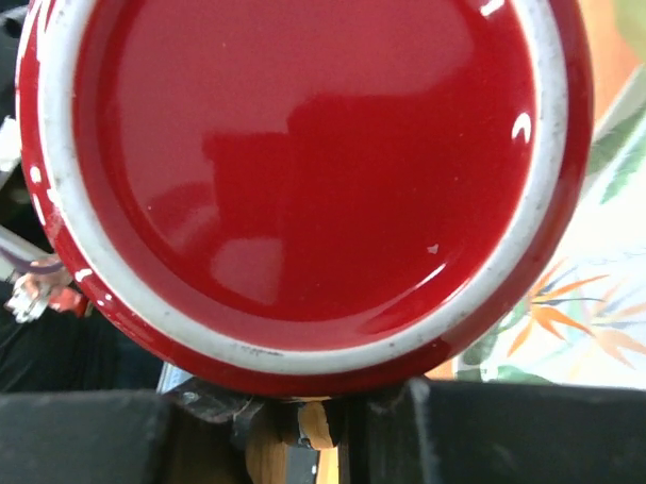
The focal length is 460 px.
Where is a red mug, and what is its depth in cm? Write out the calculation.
Position in the image: (304, 160)
Edge pixels: (32, 198), (576, 198)
Size in pixels = 576 - 32 = 544 px
Actual size ≈ 8.0 cm
Distance = focal length · actual size / size in pixels = 460 · 8.0 / 544 = 6.8 cm
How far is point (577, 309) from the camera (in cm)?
27.2
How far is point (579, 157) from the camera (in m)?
0.068
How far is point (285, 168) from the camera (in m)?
0.070
